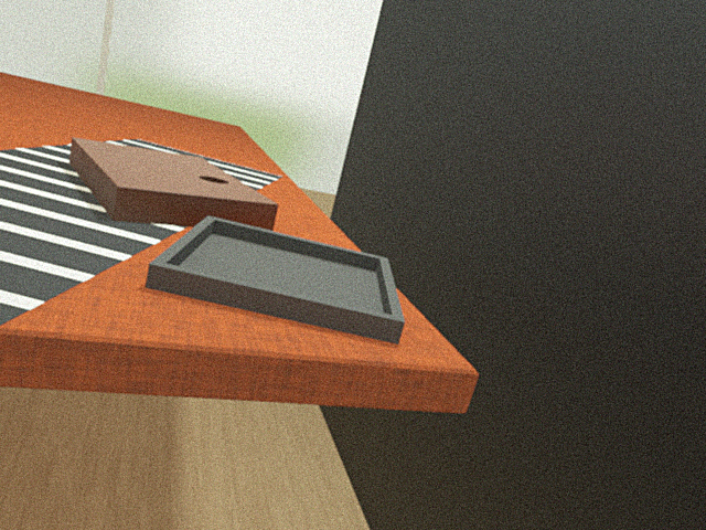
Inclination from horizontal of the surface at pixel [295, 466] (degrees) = 0
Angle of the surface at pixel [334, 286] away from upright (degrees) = 90
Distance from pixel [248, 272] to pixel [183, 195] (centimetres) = 11
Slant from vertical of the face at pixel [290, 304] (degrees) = 0
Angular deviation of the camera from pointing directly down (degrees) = 75
